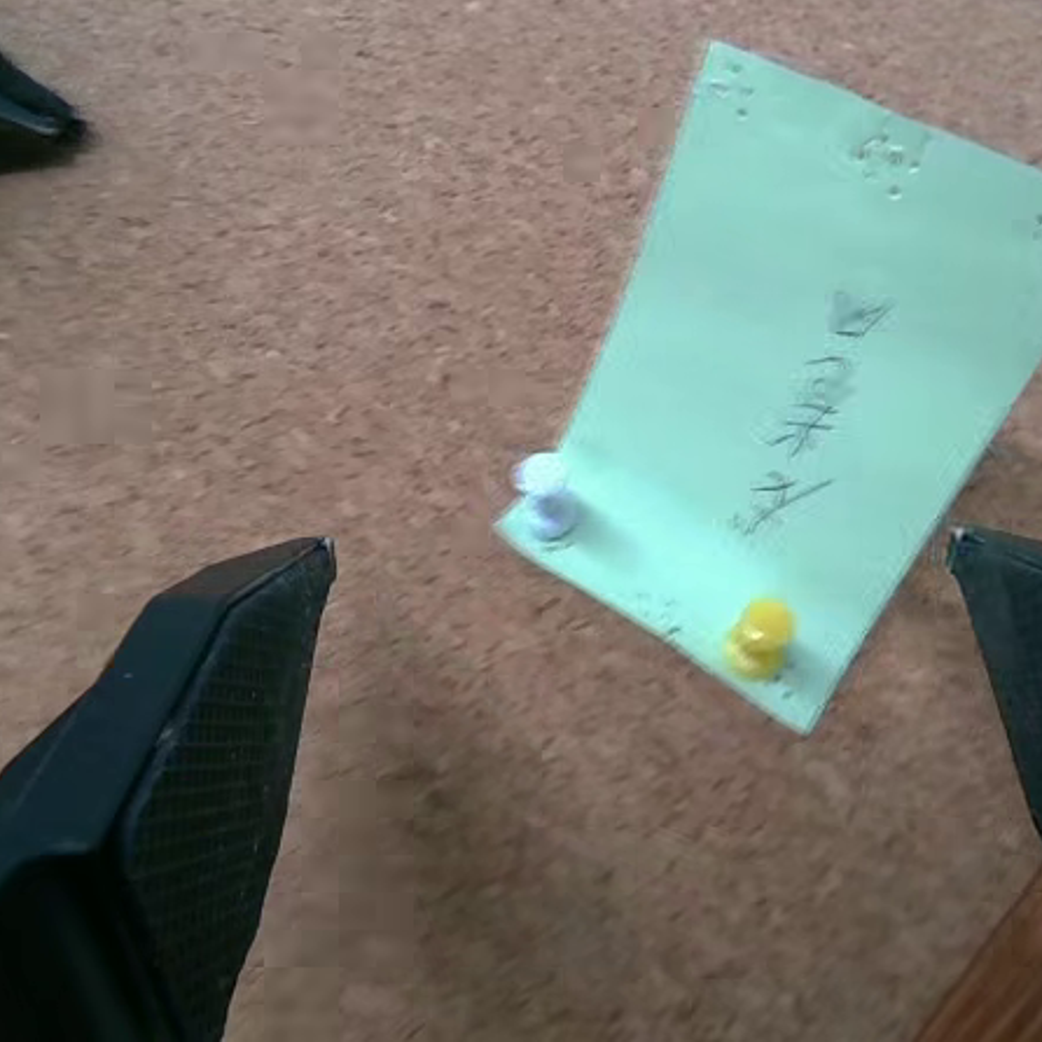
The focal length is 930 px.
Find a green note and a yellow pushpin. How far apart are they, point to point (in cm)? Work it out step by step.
Green note: at (832, 468), depth ≈ 12.4 cm
Yellow pushpin: at (762, 636), depth ≈ 11.4 cm
Gap across the image ≈ 2.4 cm
Depth gap = 12.4 - 11.4 = 1.0 cm
Straight-line distance = √(gap across the image² + depth gap²) = √(2.4² + 1.0²) = 2.6 cm
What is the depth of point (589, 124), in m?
0.177
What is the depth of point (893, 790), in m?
0.115
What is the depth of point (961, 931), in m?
0.107
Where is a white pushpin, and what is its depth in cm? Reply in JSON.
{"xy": [545, 489], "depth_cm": 12.2}
